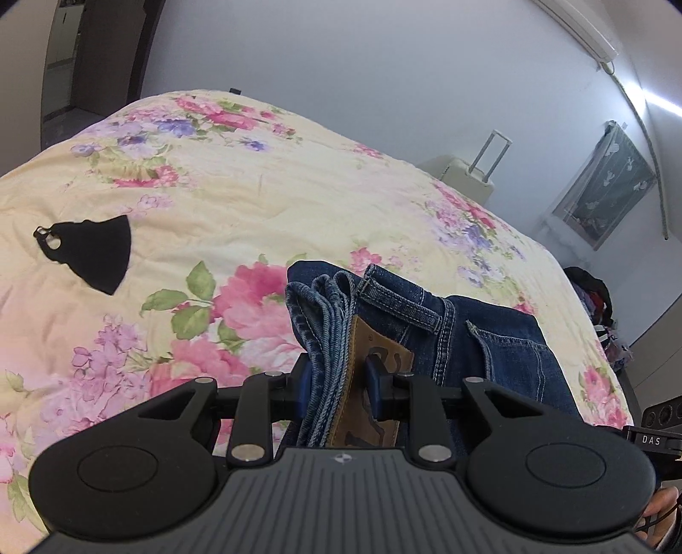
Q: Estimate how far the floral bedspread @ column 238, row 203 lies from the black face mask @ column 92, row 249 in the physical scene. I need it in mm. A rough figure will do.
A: 249
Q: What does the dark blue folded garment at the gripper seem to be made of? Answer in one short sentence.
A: It seems to be made of denim.
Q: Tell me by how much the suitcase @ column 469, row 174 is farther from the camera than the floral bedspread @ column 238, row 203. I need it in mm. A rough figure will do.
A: 1375
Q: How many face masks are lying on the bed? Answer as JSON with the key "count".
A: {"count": 1}
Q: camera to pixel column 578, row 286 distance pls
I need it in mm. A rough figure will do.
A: 2285
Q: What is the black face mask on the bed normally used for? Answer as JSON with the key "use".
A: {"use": "covering the nose and mouth"}
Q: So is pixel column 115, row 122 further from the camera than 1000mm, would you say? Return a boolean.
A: False
